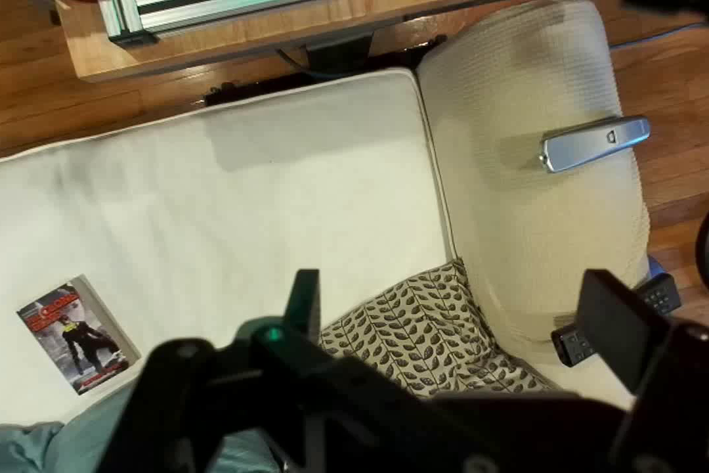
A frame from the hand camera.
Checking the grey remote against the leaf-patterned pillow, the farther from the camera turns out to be the leaf-patterned pillow.
